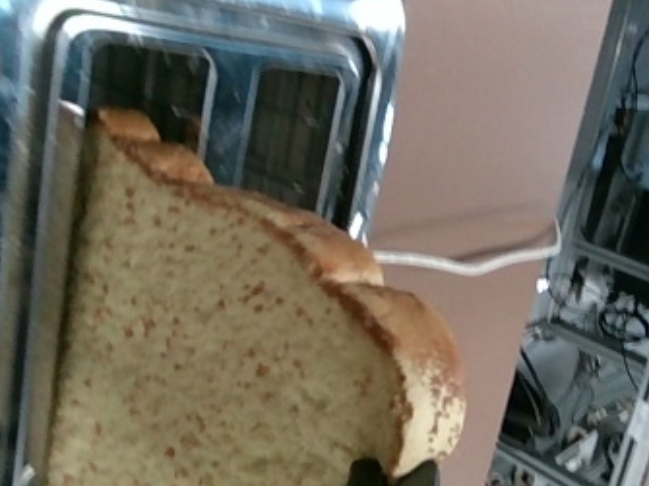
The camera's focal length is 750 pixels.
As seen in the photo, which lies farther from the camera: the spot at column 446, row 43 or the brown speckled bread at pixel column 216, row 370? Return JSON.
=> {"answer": "spot at column 446, row 43"}
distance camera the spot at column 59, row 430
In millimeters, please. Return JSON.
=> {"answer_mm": 225}
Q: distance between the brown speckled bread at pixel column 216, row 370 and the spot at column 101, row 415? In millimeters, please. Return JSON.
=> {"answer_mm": 47}
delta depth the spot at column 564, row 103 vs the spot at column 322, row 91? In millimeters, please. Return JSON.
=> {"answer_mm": 454}
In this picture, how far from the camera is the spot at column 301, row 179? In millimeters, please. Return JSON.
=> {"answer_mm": 268}
